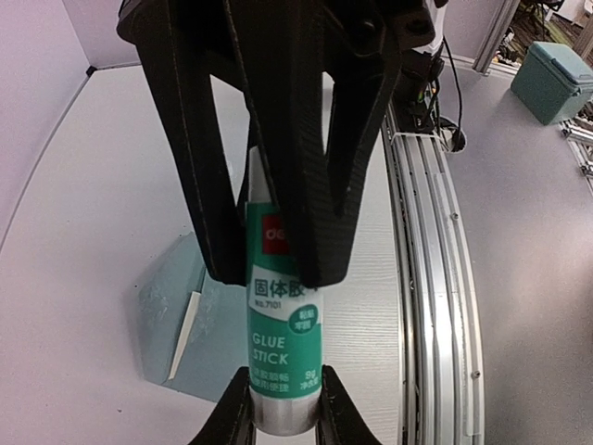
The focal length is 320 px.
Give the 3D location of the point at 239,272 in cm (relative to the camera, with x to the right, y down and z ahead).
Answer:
(-1.2, 1.4, 7.9)

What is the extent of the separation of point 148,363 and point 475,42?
953 millimetres

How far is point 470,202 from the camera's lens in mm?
472

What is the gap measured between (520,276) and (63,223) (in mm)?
774

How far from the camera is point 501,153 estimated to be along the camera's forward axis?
1.736ft

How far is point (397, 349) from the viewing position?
0.37 meters

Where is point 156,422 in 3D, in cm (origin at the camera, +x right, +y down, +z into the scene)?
(-16.9, 26.3, 32.2)

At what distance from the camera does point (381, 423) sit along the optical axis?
0.33 meters

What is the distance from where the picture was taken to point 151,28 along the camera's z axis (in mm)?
67

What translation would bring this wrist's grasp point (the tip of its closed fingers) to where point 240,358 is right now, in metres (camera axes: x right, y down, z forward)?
(-0.060, 0.125, 0.275)

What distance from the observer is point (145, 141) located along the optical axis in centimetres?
54.2

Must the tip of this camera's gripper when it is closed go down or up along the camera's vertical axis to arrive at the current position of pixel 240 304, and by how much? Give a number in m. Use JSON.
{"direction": "down", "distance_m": 0.062}

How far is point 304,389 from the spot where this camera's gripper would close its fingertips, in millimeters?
26

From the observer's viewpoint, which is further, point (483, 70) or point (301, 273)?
point (483, 70)

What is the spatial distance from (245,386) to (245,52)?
81 mm

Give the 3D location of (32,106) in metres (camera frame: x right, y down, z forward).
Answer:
(-0.557, -0.242, 0.504)

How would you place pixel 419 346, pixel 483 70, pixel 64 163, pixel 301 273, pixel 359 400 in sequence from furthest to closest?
pixel 483 70, pixel 64 163, pixel 419 346, pixel 359 400, pixel 301 273

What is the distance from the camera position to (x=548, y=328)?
36.4cm

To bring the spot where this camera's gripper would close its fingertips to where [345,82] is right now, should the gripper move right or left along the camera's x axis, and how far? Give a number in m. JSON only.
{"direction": "right", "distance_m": 0.018}

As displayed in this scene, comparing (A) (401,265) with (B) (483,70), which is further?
(B) (483,70)

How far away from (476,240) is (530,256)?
11.7 cm

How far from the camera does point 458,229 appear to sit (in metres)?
0.44

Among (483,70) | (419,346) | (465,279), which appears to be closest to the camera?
(419,346)

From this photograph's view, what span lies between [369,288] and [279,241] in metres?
0.38

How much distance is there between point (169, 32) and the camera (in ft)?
0.21

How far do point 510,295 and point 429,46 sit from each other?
408mm

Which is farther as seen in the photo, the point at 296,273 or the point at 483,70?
the point at 483,70
